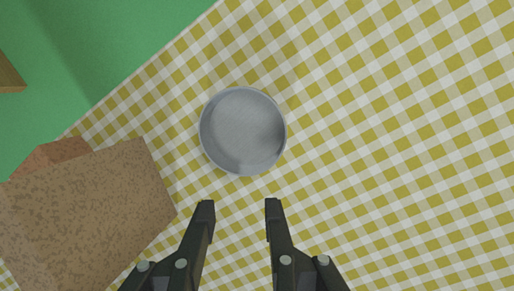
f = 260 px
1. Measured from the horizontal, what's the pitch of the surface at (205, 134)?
Approximately 80°.
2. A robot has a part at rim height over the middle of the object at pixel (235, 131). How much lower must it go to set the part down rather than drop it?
Approximately 1.7 centimetres.
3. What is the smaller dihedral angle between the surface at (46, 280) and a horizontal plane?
Approximately 0°.
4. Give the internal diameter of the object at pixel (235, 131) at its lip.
Approximately 7.3 centimetres.
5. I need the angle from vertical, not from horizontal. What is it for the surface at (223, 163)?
Approximately 8°.
